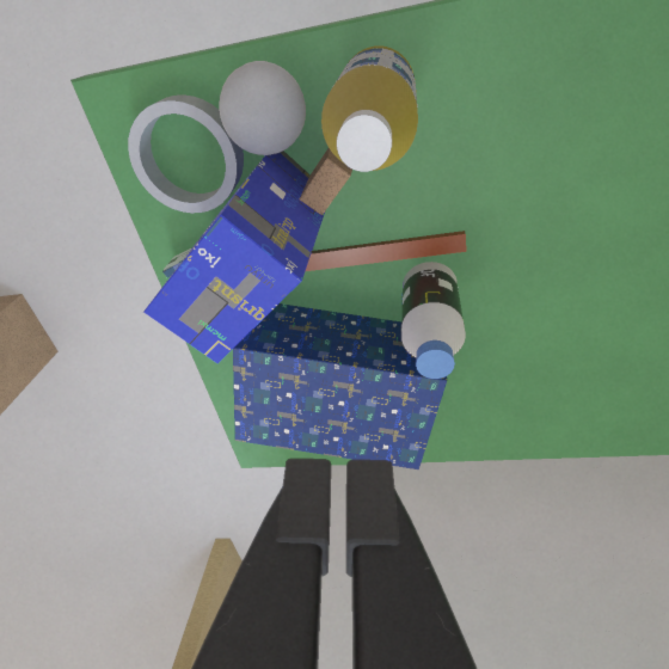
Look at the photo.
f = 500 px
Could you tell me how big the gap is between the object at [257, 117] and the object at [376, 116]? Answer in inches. about 1 inch
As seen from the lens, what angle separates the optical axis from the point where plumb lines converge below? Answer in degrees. about 37 deg
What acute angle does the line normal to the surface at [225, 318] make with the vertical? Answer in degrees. about 0 deg
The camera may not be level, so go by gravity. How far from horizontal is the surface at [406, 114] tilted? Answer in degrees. about 61 deg
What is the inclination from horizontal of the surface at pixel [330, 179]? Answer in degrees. about 0 deg
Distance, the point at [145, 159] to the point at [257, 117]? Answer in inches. about 5 inches
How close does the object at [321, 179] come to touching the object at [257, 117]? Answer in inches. about 1 inch
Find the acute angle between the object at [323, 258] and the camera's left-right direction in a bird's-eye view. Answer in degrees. about 11 deg
